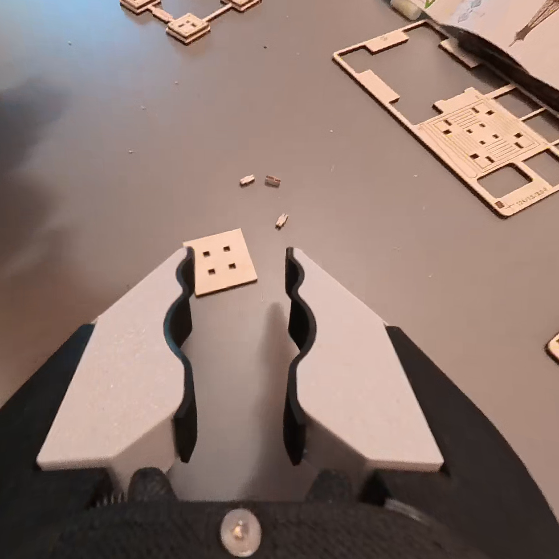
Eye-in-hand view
Question: For the spot at pixel [287, 350] and the grey table near [90, 132], whose distance to the camera is larger?
Answer: The grey table near [90, 132]

Question: whether the punched-out part sheet near [475, 118] is farther from the viewer than the spot at pixel [185, 434]
(yes/no)
Answer: Yes

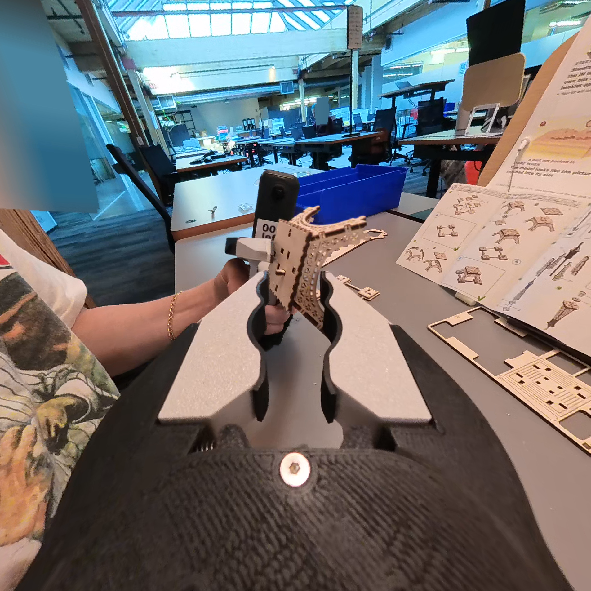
Question: For the laser-cut wooden tower-base model near [319, 242] and the open instruction booklet near [512, 249], whose distance to the camera is larger?
Answer: The open instruction booklet

Question: whether the grey table near [400, 307] is farther from the viewer than the spot at pixel [396, 231]
(yes/no)
Answer: No

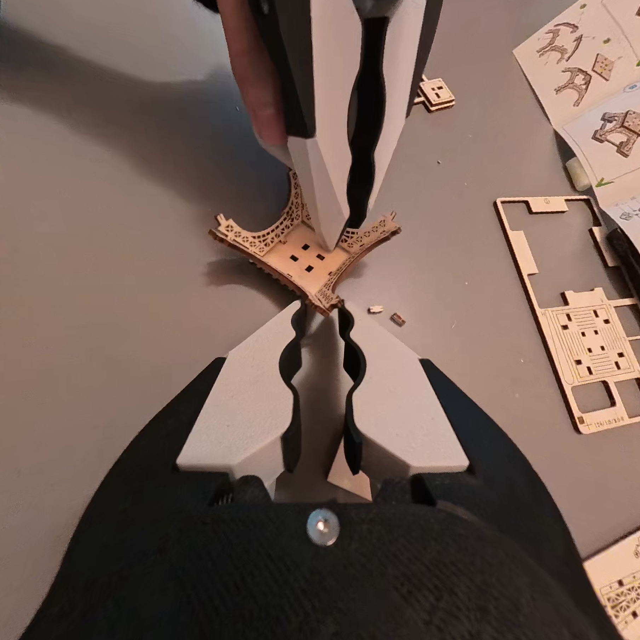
Question: For the flat wooden part sheet near [586, 319] and the spot at pixel [107, 570], whose distance to the camera is larger?
Answer: The flat wooden part sheet near [586, 319]

Question: whether the spot at pixel [31, 396] is farther from the viewer than the white paper instruction leaflet near [609, 79]
(yes/no)
Answer: No

